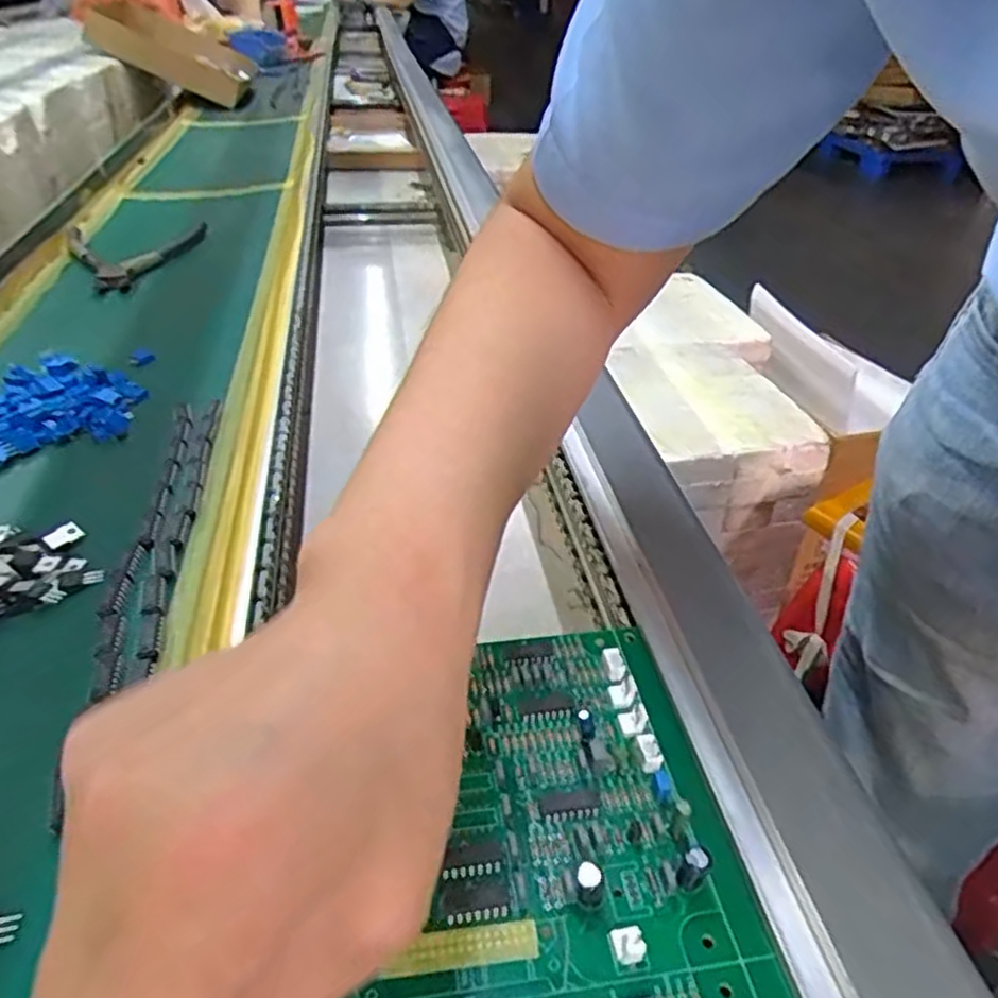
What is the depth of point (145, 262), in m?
0.598
